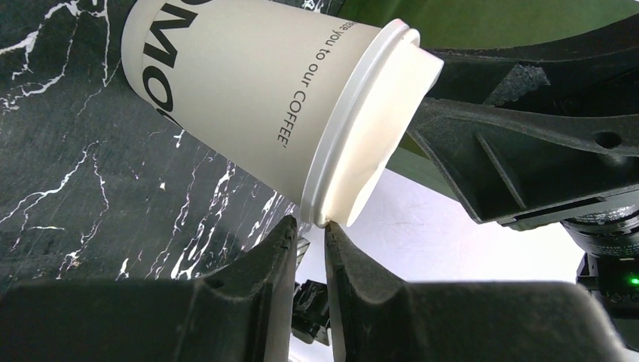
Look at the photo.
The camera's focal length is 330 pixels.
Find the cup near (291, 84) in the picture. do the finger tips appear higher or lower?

The finger tips are lower in the picture.

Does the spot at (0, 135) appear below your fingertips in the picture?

No.

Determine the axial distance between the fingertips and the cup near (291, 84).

The cup near (291, 84): 1.4 cm.

